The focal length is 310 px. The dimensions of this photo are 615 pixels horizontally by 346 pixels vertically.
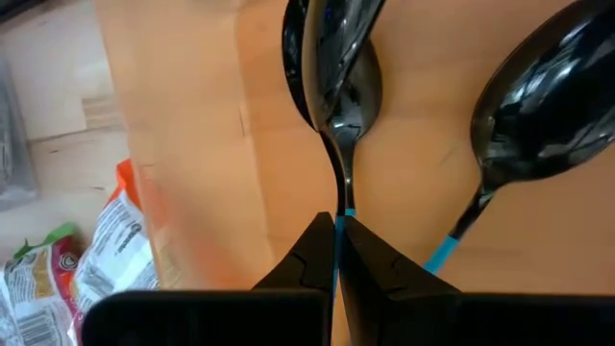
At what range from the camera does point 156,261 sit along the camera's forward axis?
0.180 meters

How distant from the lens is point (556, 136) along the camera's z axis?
96 millimetres

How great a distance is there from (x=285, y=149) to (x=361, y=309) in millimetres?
103

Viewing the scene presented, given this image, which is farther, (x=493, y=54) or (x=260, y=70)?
(x=260, y=70)

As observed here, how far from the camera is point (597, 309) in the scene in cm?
3.5

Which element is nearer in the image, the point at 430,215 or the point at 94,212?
the point at 430,215

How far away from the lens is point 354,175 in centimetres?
15.0

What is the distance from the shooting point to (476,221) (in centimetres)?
13.1

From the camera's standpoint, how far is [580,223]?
0.378ft

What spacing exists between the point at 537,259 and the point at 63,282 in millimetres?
315

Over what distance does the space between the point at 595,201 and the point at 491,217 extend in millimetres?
34

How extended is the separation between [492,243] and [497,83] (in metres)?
0.066

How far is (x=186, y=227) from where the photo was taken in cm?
20.3

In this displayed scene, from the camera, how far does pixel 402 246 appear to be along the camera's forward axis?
146 mm

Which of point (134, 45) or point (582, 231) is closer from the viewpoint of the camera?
point (582, 231)

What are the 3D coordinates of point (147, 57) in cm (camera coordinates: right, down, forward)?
(-10.1, -7.4, 19.6)

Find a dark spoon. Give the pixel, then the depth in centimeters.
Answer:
[336,58], 10.2 centimeters

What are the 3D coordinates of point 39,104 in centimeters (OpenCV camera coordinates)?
(-22.2, -5.8, 25.6)
